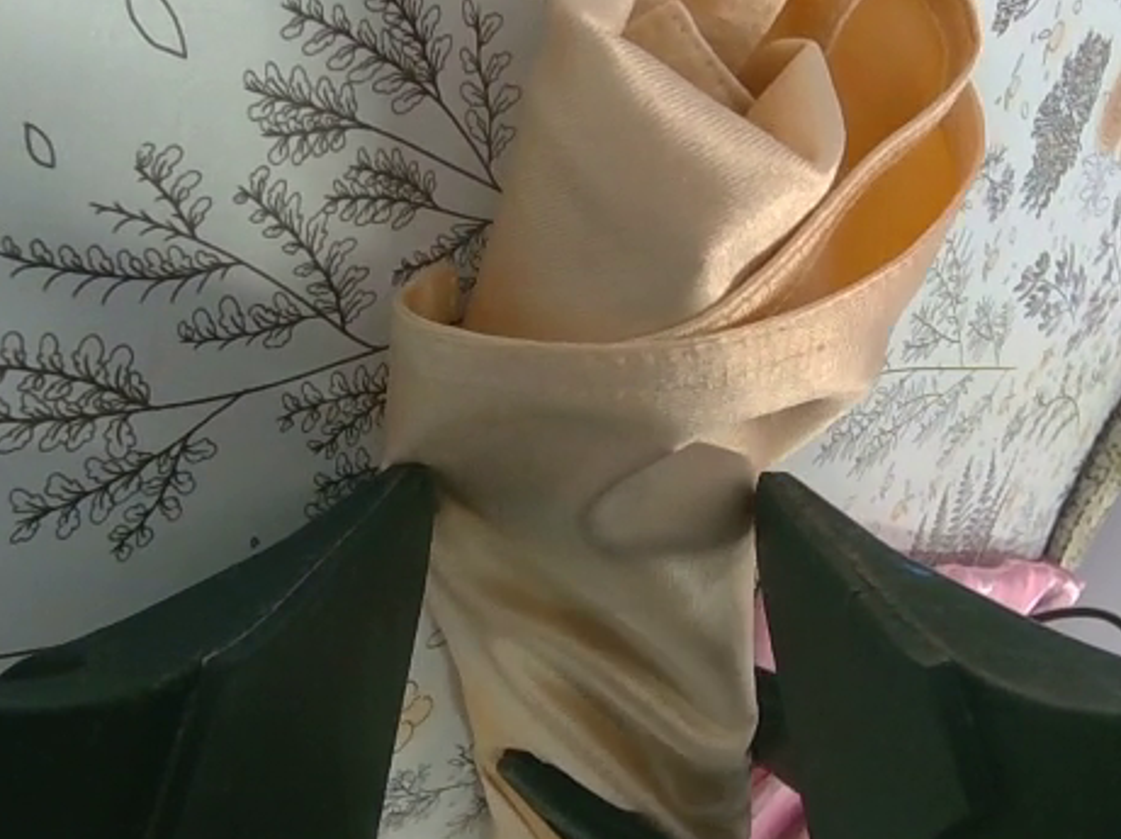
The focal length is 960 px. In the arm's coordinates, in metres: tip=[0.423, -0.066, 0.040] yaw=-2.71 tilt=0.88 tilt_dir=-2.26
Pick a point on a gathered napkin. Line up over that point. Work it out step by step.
Gathered napkin: at (747, 151)
Spot straight below the gripper: (587, 489)
Error right in the picture ~ 0.012 m
Error up in the picture ~ 0.055 m
Picture right, in the arm's axes = (cos(yaw), sin(yaw)) = (cos(-2.71), sin(-2.71)) = (-0.908, -0.418)
Picture up, in the arm's axes = (-sin(yaw), cos(yaw)) = (0.418, -0.908)
Move = error right * picture right + error up * picture up = 0.012 * (-0.908, -0.418) + 0.055 * (0.418, -0.908) = (0.012, -0.055) m
Target = tip + move = (0.423, -0.066) + (0.012, -0.055) = (0.435, -0.121) m
Distance to move = sqrt(0.012**2 + (-0.055)**2) = 0.056 m
Lined up before the move (within 0.02 m)? 0.056 >= 0.02, so no
